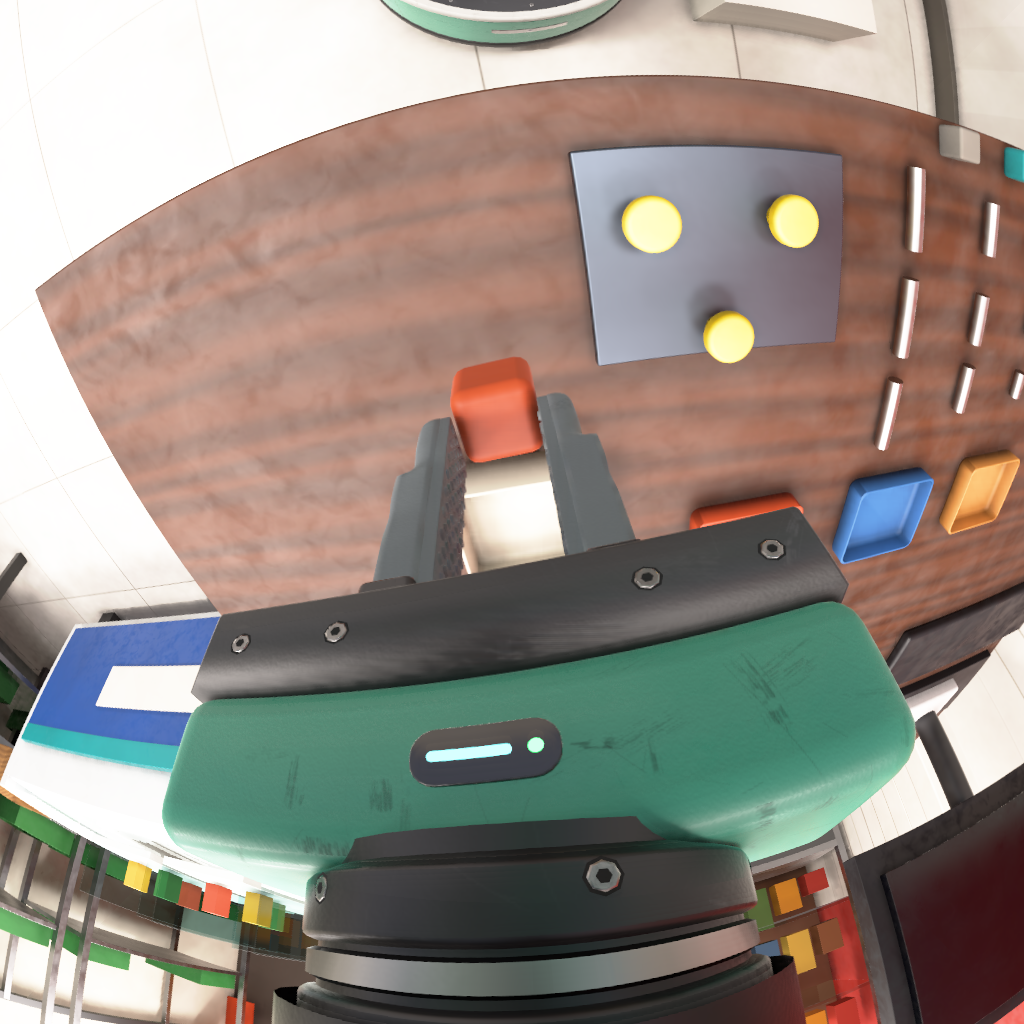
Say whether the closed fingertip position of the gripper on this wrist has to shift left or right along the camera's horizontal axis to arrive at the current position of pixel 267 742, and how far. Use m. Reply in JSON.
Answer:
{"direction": "left", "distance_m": 0.032}

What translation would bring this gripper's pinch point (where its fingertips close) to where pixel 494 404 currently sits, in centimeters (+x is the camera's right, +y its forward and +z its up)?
(-0.2, -0.7, 0.8)

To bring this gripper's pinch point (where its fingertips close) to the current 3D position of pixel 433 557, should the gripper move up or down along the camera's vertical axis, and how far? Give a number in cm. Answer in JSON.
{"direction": "down", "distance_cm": 3.6}

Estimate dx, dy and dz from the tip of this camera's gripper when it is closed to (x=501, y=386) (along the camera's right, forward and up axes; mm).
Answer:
(1, -9, 13)

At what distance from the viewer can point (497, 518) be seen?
42.4 cm

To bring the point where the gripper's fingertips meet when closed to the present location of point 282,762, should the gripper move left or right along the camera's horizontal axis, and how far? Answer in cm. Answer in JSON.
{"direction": "left", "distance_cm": 2.8}

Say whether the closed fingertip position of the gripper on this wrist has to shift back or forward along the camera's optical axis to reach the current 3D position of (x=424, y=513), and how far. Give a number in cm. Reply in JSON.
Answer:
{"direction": "back", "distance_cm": 4.4}

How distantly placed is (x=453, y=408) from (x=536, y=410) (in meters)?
0.027

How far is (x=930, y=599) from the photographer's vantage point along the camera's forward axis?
0.569 meters

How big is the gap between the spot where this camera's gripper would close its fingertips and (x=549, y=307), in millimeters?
193

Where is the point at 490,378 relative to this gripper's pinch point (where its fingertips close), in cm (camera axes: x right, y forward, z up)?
(-0.3, -0.4, 1.7)

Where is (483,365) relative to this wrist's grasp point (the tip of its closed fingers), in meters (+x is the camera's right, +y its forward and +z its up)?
(-0.006, 0.006, 0.025)

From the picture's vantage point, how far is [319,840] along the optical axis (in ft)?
0.162

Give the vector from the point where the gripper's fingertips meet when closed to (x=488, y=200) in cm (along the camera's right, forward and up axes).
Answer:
(-1.1, 10.7, 16.9)

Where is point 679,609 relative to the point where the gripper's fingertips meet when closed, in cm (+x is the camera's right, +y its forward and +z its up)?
(2.7, -9.6, -4.0)

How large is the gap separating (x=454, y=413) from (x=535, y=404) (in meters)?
0.026

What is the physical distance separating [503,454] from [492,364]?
0.105ft

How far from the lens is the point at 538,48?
739 millimetres

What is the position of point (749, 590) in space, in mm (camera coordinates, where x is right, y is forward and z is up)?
(34, 66, -11)

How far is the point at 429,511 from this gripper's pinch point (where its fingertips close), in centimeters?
5.3
